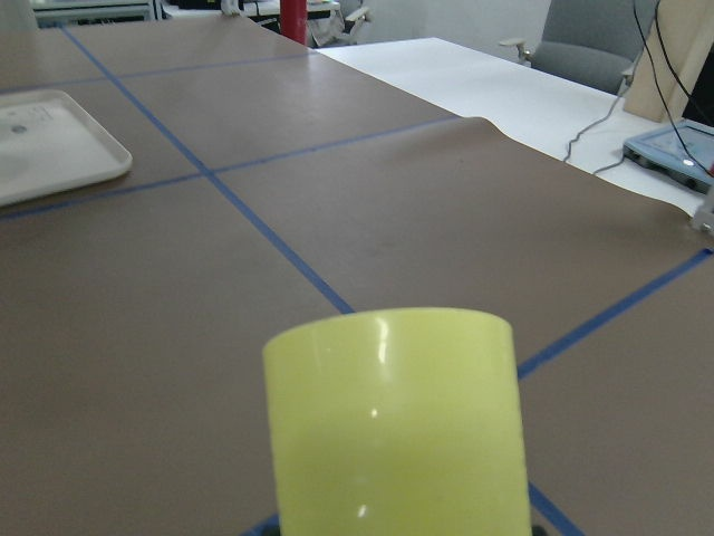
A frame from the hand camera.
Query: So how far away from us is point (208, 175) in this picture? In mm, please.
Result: 577
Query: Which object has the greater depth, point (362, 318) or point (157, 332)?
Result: point (157, 332)
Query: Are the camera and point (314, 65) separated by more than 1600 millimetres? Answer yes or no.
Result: no
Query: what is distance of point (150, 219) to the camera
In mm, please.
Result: 496
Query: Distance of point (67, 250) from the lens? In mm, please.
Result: 448
